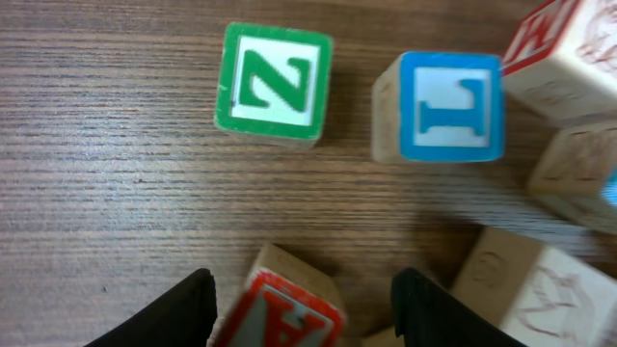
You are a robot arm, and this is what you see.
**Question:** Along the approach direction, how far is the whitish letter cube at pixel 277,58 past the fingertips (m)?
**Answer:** 0.023

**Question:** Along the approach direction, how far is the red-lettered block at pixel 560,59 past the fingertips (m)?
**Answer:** 0.027

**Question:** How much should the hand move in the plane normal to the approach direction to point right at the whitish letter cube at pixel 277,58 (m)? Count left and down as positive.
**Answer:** (0.008, -0.063)

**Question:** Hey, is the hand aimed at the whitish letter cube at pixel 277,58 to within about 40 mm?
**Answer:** No

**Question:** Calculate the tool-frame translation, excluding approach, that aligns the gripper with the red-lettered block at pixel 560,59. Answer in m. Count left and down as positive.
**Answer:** (-0.075, -0.062)

